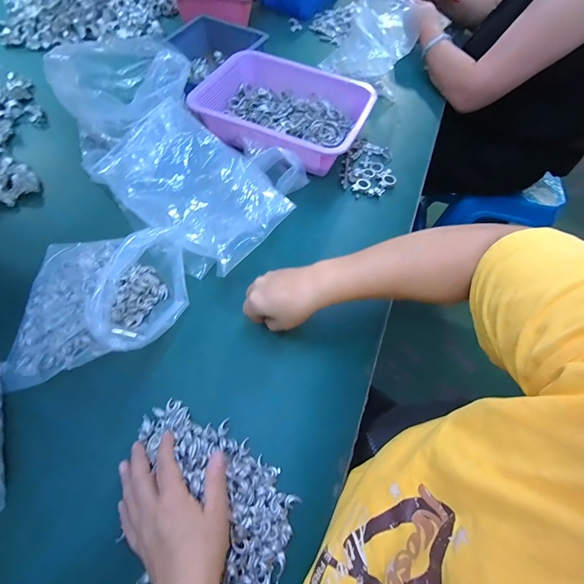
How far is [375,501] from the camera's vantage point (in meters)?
0.243

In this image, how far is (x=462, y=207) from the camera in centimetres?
99.5

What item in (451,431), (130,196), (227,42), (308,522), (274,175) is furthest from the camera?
(227,42)

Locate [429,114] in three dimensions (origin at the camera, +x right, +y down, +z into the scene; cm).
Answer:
(30.5, -39.4, 69.6)

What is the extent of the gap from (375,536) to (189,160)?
54.0 centimetres

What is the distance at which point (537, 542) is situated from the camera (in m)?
0.141

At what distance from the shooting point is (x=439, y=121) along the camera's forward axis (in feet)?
2.267

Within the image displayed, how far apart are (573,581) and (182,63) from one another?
2.400 feet

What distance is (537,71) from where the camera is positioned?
0.642 m

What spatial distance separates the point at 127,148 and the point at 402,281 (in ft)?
1.661

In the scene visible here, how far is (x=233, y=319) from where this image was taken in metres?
0.457

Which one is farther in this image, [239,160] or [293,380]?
[239,160]

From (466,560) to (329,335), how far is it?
311 mm

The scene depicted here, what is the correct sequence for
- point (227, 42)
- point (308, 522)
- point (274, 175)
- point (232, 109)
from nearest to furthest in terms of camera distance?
point (308, 522) < point (274, 175) < point (232, 109) < point (227, 42)

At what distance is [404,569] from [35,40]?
111.8 cm

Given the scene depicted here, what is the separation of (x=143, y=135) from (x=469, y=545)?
645 millimetres

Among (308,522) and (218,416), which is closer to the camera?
(308,522)

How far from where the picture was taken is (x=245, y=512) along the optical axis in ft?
1.048

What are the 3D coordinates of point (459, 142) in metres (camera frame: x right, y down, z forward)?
(0.457, -0.409, 0.854)

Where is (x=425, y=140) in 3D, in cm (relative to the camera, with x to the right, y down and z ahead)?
(27.2, -31.0, 64.1)

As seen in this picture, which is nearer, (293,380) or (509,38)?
(293,380)

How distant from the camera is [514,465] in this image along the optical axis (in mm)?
175

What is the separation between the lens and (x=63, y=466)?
0.376 meters
